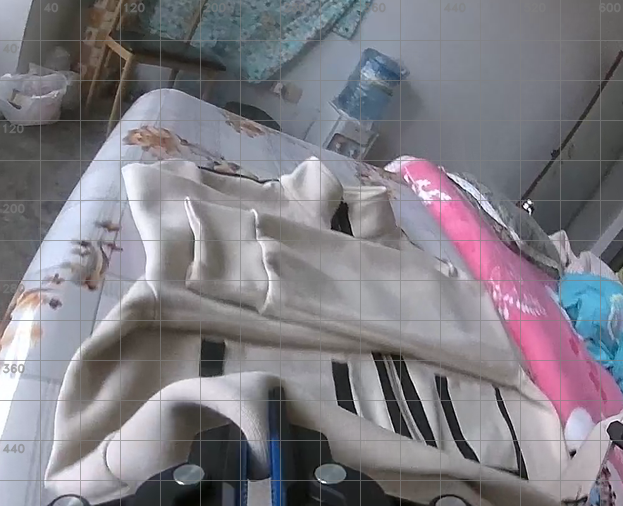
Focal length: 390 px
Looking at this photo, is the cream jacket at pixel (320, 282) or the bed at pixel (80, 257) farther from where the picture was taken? The cream jacket
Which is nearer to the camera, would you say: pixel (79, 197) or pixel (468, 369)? Pixel (79, 197)
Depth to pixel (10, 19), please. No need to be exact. 996 millimeters
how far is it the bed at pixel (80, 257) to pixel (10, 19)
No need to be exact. 1575 millimeters
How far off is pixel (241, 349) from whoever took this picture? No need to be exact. 267 millimeters
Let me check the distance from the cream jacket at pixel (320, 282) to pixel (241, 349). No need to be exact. 123 millimeters
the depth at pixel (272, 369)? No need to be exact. 268 millimeters
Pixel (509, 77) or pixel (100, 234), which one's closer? Pixel (100, 234)
